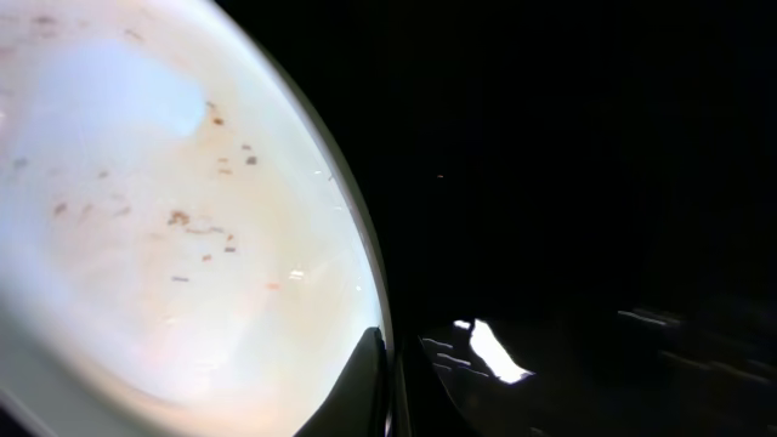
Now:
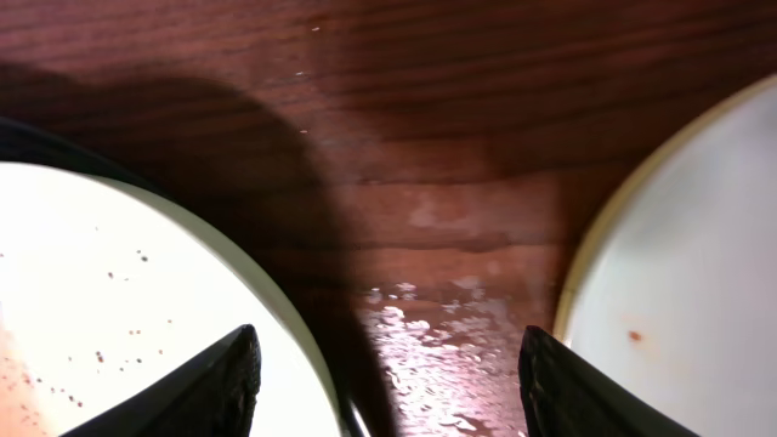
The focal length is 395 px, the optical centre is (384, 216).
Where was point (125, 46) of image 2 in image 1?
out of view
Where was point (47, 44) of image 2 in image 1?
out of view
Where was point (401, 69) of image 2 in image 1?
out of view
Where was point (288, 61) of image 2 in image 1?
out of view
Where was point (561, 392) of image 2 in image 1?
on the gripper
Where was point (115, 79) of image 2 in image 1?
out of view
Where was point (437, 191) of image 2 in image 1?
out of view
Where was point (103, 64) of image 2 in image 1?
out of view
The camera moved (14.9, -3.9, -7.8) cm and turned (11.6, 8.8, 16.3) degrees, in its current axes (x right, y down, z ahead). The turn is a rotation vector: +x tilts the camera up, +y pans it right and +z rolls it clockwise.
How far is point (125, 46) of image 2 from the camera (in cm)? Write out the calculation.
In image 1: out of view, so can't triangulate
Estimated depth: about 14.2 cm
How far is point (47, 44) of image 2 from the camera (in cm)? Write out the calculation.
In image 1: out of view, so can't triangulate
Estimated depth: about 14.4 cm
